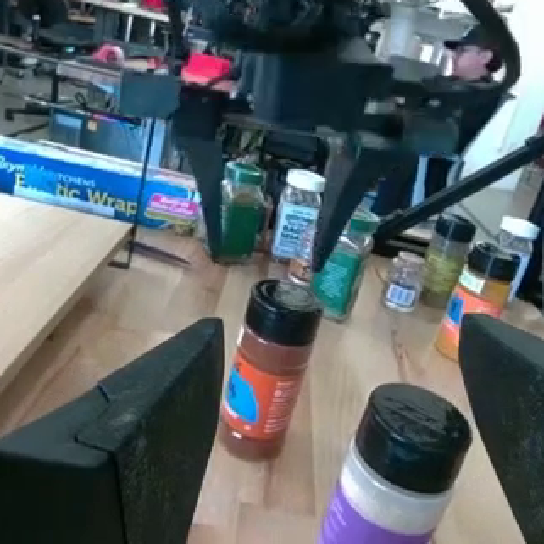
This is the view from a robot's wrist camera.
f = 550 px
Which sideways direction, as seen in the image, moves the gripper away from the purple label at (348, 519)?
Left.
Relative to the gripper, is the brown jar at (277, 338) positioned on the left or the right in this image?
Left.
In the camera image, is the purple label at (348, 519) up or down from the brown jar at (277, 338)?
Down.
